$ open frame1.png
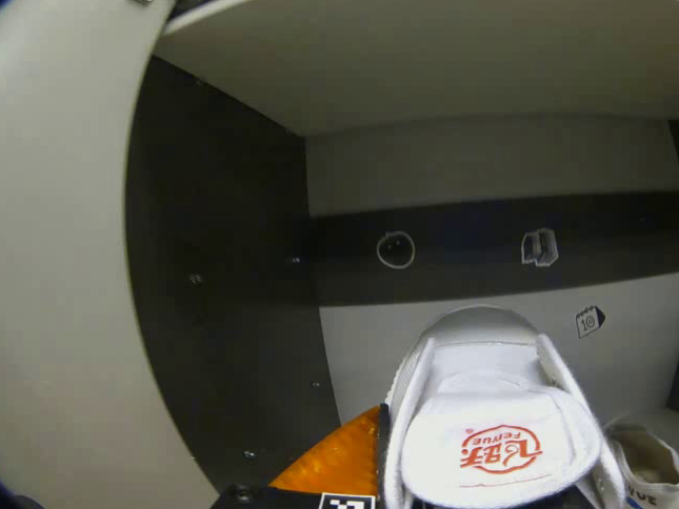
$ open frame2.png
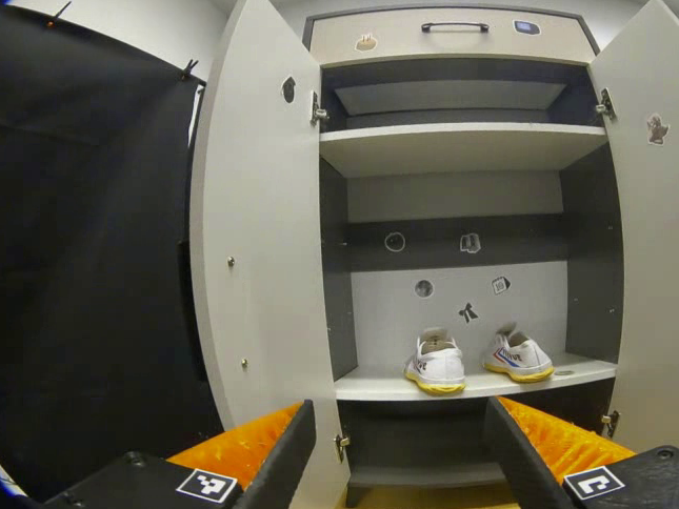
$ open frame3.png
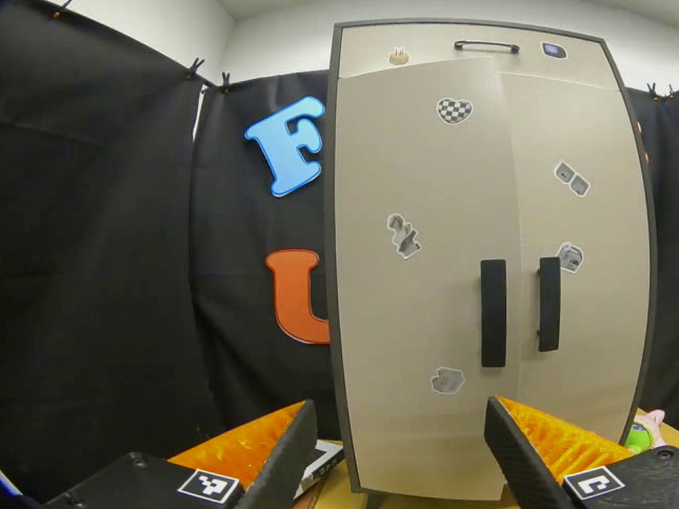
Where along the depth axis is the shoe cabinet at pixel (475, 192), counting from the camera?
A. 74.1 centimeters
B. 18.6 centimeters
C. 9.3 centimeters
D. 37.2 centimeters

D

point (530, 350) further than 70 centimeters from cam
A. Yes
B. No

B

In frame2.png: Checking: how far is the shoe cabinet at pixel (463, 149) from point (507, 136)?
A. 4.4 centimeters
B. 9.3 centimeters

B

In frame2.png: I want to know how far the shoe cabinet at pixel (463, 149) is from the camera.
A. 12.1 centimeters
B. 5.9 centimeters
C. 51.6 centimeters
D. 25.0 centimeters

C

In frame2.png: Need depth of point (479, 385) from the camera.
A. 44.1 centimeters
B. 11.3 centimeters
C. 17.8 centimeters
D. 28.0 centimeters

A

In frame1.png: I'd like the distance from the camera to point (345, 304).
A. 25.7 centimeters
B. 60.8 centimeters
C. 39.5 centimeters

C

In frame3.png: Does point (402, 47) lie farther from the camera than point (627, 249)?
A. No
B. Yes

B

